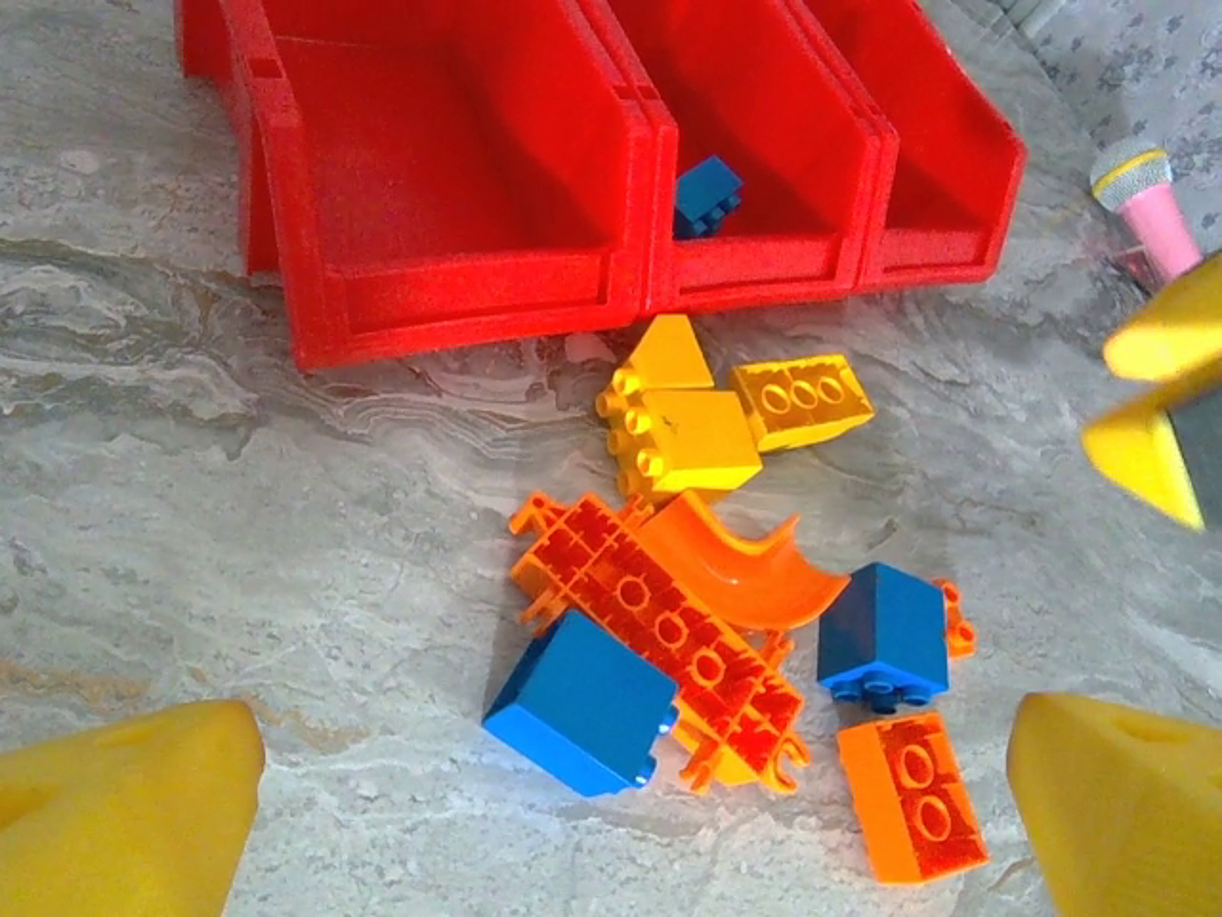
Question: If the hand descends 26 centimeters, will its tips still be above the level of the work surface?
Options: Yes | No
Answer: No

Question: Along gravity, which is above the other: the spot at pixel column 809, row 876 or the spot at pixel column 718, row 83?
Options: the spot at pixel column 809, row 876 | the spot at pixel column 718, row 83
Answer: the spot at pixel column 718, row 83

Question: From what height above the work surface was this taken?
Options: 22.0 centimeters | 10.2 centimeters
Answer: 22.0 centimeters

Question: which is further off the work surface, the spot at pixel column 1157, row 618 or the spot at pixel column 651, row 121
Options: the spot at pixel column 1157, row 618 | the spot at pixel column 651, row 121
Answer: the spot at pixel column 651, row 121

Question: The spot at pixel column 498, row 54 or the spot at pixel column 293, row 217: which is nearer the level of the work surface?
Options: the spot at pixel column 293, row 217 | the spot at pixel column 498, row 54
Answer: the spot at pixel column 498, row 54

